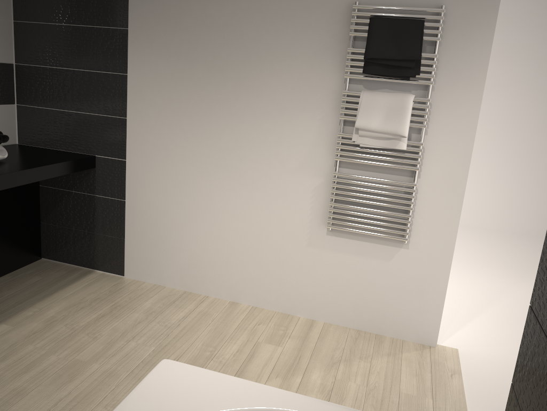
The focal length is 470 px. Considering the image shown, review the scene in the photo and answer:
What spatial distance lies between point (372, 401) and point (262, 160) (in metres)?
1.45

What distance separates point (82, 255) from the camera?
11.3 feet

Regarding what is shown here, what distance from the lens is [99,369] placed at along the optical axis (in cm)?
234

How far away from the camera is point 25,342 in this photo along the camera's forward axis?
250 centimetres

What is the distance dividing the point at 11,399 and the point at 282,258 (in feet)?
5.22

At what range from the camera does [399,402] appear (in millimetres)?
2289

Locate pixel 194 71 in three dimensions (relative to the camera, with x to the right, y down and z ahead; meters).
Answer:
(-0.49, -0.72, 2.91)

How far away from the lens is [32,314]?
9.12 feet

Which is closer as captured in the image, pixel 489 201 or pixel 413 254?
pixel 413 254

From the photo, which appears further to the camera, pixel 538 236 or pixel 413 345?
pixel 538 236

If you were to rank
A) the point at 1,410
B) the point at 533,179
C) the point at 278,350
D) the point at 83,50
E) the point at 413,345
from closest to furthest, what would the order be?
the point at 1,410
the point at 278,350
the point at 413,345
the point at 83,50
the point at 533,179

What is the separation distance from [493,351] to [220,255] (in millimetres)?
1776

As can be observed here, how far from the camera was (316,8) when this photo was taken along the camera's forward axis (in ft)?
8.63

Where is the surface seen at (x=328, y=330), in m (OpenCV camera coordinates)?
(0.34, 0.86, 2.90)

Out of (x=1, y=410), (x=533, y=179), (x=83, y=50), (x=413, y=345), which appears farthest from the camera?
(x=533, y=179)

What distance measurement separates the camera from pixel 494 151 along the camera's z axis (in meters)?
5.27

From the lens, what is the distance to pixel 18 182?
262cm

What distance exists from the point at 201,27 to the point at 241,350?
74.4 inches

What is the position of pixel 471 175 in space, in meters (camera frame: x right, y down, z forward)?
(2.25, -0.17, 5.39)

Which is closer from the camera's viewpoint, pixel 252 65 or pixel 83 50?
pixel 252 65

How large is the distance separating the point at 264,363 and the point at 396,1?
2037 millimetres

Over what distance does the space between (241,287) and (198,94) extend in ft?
4.16

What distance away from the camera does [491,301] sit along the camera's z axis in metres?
3.53
